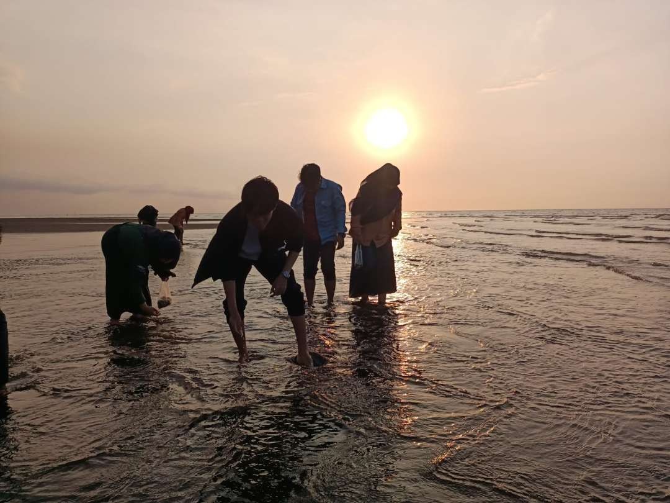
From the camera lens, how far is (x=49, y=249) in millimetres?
15578

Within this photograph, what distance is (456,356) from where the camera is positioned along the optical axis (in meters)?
3.98

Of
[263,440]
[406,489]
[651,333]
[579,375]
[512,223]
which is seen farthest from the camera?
[512,223]

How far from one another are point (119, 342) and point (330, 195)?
3.26 m

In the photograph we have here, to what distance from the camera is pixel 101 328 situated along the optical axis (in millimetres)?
5000

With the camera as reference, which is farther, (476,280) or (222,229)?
(476,280)

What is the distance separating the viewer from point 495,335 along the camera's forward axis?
4719 mm

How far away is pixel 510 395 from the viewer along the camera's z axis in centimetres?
308

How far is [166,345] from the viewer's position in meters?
4.34

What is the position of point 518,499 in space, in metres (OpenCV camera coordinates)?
(0.78, 1.05, 1.93)

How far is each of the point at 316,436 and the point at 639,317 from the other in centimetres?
488

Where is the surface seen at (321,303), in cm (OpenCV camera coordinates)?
(-21, 76, 669)

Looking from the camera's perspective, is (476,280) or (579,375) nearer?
(579,375)

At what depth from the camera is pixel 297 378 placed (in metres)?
3.40

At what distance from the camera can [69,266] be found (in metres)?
10.8

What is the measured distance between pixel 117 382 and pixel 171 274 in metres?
1.82

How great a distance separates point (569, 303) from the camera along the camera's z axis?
6.36m

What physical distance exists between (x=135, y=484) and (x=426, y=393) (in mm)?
1871

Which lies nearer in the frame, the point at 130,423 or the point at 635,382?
the point at 130,423

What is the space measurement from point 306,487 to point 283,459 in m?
0.27

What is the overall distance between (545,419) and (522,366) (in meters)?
1.02

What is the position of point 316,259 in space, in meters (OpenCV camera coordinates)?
(-0.27, 0.11, 6.45)

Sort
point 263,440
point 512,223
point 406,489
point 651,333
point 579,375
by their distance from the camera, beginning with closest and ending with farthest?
point 406,489
point 263,440
point 579,375
point 651,333
point 512,223
